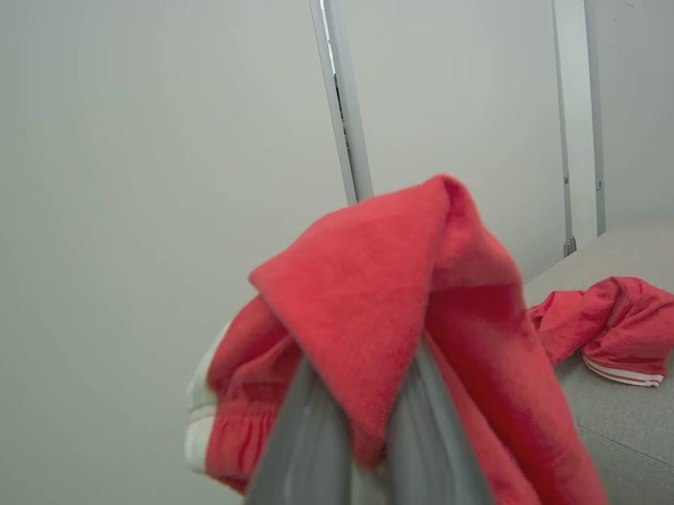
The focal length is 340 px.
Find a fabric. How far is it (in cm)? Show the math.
Position in the image: (623, 318)
Endpoints: (593, 371), (620, 276)
Size in pixels = sqrt((620 - 593)^2 + (371 - 276)^2) = 99 px
True size ≈ 13.2 cm
Distance from the camera = focal length * true size / size in pixels = 340 * 13.2 / 99 = 45.3 cm
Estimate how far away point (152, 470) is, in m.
0.56
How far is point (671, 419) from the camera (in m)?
0.37
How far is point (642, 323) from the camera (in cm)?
41.4
